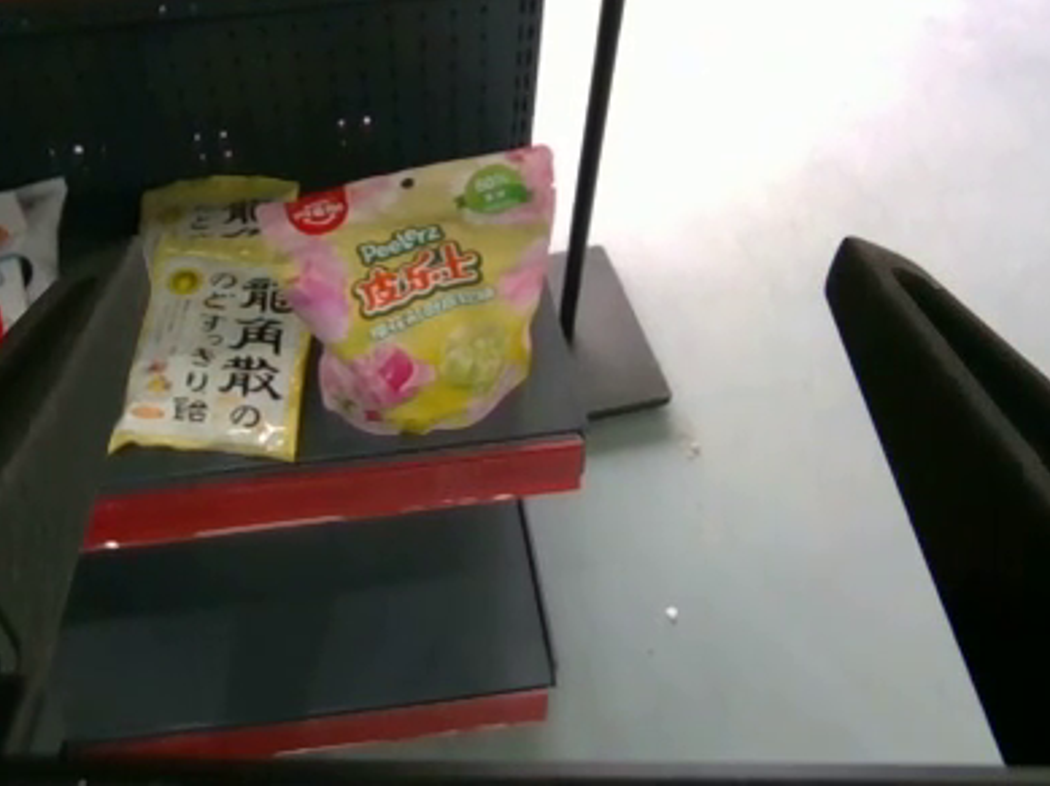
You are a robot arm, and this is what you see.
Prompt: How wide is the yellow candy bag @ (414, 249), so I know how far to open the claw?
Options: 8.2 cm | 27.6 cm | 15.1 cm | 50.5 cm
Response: 15.1 cm

